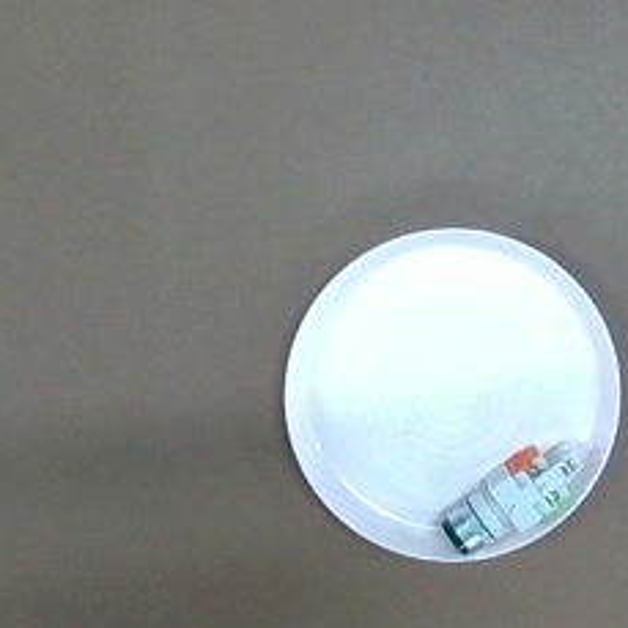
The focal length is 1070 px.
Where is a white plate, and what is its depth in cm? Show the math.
Position in the image: (418, 377)
Opposite edges: (333, 277), (570, 514)
Apparent size = √((570 - 333)² + (514 - 277)²) = 335 px
Real size ≈ 18.5 cm
Distance = focal length · real size / apparent size = 1070 · 18.5 / 335 = 59.1 cm
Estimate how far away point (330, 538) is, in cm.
61.6
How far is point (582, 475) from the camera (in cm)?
59.0
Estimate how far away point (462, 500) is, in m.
0.607
